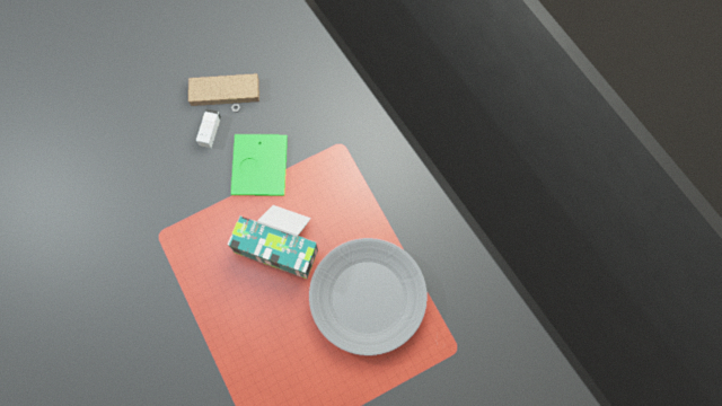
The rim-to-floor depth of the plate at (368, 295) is 1.9 cm.
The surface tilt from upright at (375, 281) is 90 deg.
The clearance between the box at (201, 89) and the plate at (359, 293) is 29.8 cm.
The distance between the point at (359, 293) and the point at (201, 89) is 44.3 cm.
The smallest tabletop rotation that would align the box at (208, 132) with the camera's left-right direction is 77 deg.
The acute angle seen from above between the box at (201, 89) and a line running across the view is 4 deg.
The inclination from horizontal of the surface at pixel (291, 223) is 52 deg.
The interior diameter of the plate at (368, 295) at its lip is 18.0 cm.
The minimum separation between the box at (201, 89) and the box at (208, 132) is 1.8 cm.
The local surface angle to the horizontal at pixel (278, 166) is 0 deg.
